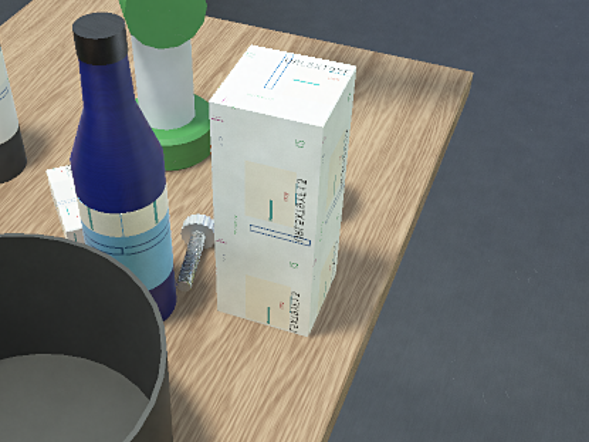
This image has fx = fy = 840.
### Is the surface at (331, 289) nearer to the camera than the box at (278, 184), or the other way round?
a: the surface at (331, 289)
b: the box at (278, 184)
b: the box at (278, 184)

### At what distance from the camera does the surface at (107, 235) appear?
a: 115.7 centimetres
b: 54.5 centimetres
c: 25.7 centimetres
b: 54.5 centimetres

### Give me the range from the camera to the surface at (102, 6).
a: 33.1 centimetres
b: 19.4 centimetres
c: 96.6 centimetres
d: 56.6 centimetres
c: 96.6 centimetres

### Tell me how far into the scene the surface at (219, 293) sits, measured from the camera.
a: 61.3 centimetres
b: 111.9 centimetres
a: 61.3 centimetres

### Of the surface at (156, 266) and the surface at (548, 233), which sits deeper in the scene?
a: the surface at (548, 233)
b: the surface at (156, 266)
a: the surface at (548, 233)

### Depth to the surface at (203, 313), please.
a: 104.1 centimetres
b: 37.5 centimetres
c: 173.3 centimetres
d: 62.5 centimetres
d: 62.5 centimetres

